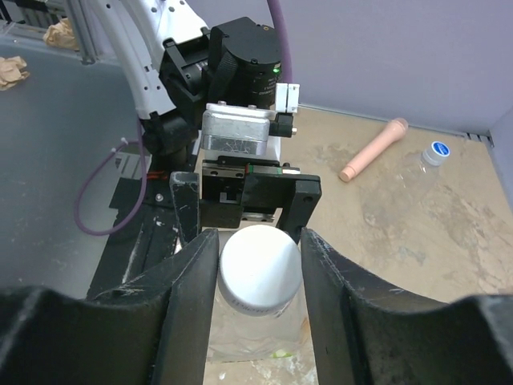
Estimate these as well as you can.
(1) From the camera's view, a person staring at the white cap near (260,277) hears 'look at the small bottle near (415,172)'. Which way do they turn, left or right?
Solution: right
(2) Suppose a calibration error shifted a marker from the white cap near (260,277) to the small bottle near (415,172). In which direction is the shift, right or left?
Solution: right
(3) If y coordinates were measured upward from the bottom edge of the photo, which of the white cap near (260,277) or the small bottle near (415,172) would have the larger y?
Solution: the small bottle
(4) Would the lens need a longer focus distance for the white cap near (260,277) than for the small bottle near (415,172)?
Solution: no
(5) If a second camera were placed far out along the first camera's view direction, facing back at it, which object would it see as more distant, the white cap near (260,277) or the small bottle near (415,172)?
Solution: the white cap
